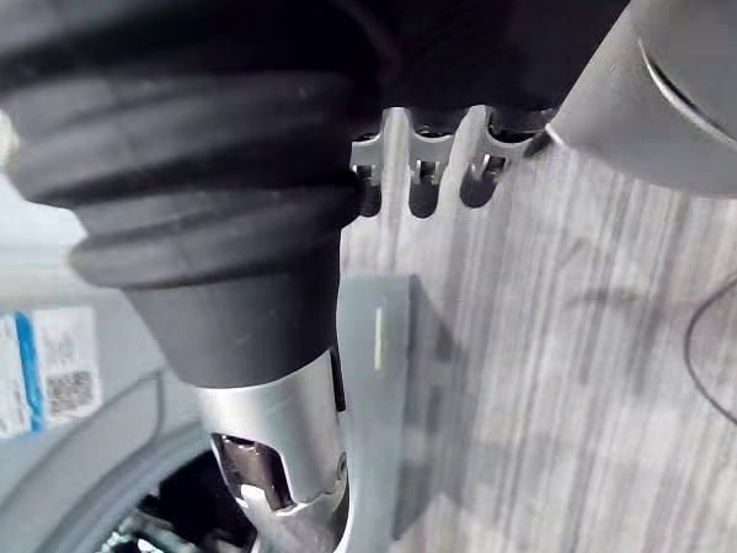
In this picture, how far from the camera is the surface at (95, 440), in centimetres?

21.0 cm

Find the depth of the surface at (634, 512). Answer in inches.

21.0 in

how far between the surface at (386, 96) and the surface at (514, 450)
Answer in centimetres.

65.1 cm

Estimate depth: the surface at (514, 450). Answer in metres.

0.596 m

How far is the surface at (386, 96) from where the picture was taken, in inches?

3.1 in

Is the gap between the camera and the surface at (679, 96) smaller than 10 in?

Yes

